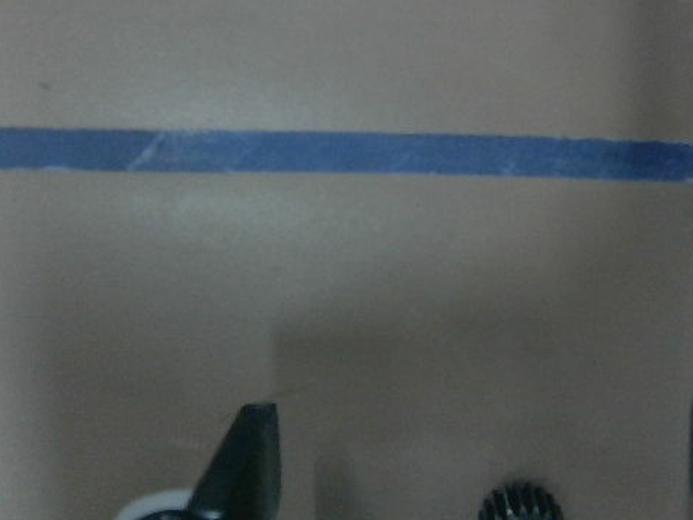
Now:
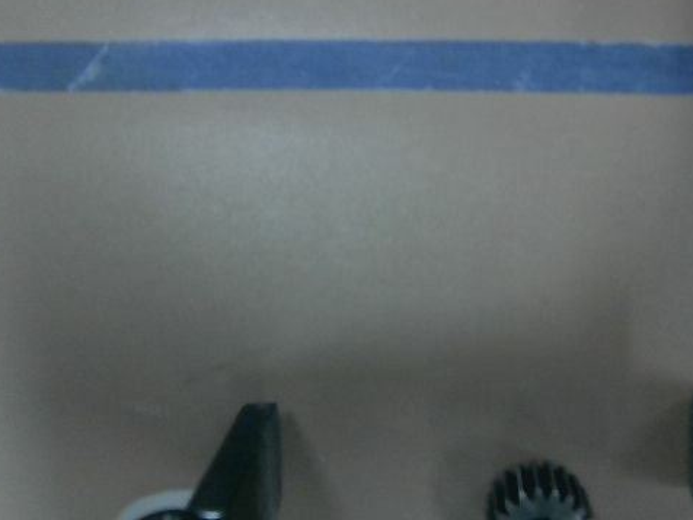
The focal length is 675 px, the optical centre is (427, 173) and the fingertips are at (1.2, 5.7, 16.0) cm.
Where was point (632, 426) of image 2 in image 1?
[599, 451]
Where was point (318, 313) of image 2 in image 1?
[334, 359]
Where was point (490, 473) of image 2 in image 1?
[480, 492]
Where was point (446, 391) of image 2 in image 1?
[443, 422]
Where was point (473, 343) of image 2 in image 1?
[466, 381]
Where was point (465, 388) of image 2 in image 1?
[459, 419]
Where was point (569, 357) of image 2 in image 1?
[546, 393]
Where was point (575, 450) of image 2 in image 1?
[552, 471]
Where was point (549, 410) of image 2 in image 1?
[530, 438]
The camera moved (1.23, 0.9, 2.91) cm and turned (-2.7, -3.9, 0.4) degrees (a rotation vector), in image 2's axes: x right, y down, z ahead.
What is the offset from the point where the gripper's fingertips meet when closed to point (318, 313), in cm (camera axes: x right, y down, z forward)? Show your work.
Same point in image 1: (334, 359)
Lens distortion: small
With the camera's turn undone = (334, 359) rotated by (2.7, 3.9, -0.4) degrees = (382, 324)
Shift in x = 382 - 318 = 64 px
Pixels from centre = 382 - 427 = -45 px
Depth = (focal length * move right - pixels from centre * move ahead) / shift = (675 * 1.23 - (-45) * 2.91) / 64 = (830.25 - (-130.95)) / 64 = 961.2 / 64 = 15.0 cm
Right of the camera = (x - centre x) * depth / focal length = (318 - 427) * 15.0 / 675 = -2.4 cm
Down from the camera = (y - centre y) * depth / focal length = (313 - 173) * 15.0 / 675 = 3.1 cm
Offset = (right, down, depth) - fingertips = (-2.4, 3.1, 15.0) - (1.2, 5.7, 16.0) = (-3.6, -2.6, -1.0) cm
Between the fingers? no
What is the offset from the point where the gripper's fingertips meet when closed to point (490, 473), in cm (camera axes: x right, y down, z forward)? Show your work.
Same point in image 1: (480, 492)
Lens distortion: small
With the camera's turn undone = (480, 492) rotated by (2.7, 3.9, -0.4) degrees = (527, 456)
Shift in x = 527 - 490 = 37 px
Pixels from centre = 527 - 427 = 100 px
Depth = (focal length * move right - pixels from centre * move ahead) / shift = (675 * 1.23 - 100 * 2.91) / 37 = (830.25 - 291) / 37 = 539.25 / 37 = 14.6 cm
Right of the camera = (x - centre x) * depth / focal length = (490 - 427) * 14.6 / 675 = 1.4 cm
Down from the camera = (y - centre y) * depth / focal length = (473 - 173) * 14.6 / 675 = 6.5 cm
Offset = (right, down, depth) - fingertips = (1.4, 6.5, 14.6) - (1.2, 5.7, 16.0) = (0.2, 0.8, -1.4) cm
Between the fingers? yes
